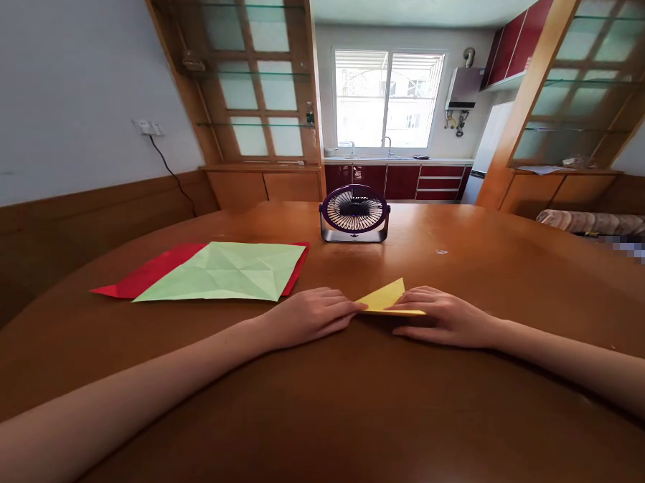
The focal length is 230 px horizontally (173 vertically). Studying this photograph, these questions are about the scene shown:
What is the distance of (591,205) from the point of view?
1.65 metres

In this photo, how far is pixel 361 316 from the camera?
1.067ft

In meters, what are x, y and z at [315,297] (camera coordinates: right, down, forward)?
(-0.006, 0.089, 0.275)

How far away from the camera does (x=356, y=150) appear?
3.31 metres

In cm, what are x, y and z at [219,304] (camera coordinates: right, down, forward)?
(-15.4, 12.8, 38.2)

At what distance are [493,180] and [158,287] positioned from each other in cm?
222.8

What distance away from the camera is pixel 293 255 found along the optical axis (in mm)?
486

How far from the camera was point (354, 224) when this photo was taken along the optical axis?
20.96 inches

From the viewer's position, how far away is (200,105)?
69.19 inches

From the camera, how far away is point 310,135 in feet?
5.56

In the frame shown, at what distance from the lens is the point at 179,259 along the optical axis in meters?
0.51

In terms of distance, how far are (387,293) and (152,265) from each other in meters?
0.46

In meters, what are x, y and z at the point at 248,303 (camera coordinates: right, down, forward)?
(-0.110, 0.126, 0.376)

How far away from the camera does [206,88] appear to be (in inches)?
66.36
